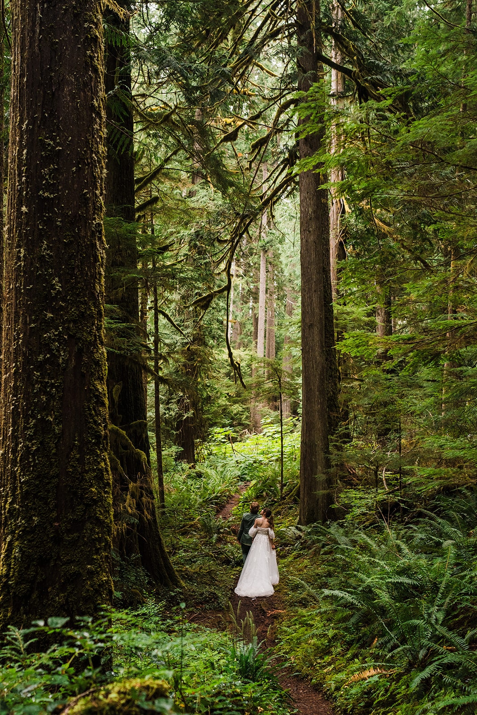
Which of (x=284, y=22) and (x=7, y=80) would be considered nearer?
(x=7, y=80)

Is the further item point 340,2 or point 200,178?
point 200,178

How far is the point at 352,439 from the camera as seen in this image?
10609 millimetres

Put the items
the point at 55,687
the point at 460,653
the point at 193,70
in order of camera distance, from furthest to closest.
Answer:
the point at 193,70
the point at 460,653
the point at 55,687

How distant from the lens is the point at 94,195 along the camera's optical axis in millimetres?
3328

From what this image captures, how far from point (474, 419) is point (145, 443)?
193 inches

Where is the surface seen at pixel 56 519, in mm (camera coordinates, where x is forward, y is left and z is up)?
(2961, 1173, -1045)

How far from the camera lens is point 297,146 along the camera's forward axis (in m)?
10.5

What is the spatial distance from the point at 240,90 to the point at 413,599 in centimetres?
964

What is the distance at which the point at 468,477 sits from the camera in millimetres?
6559

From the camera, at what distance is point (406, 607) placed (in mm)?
4770

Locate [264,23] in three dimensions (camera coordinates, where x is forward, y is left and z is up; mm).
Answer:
(9188, -519, 6676)

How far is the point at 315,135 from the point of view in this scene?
9750 millimetres

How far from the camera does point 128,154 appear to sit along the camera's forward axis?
7.21 m

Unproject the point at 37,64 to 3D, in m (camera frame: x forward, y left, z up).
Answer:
(3.14, 1.37, 2.01)

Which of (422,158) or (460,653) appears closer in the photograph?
(460,653)

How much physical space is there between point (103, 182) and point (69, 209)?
45 centimetres

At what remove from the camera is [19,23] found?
3188 mm

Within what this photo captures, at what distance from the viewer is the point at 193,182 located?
56.3 ft

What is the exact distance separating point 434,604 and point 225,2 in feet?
30.6

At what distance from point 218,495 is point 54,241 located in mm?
11362

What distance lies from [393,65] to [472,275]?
537 centimetres

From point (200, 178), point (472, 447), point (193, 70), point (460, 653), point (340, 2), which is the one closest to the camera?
point (460, 653)
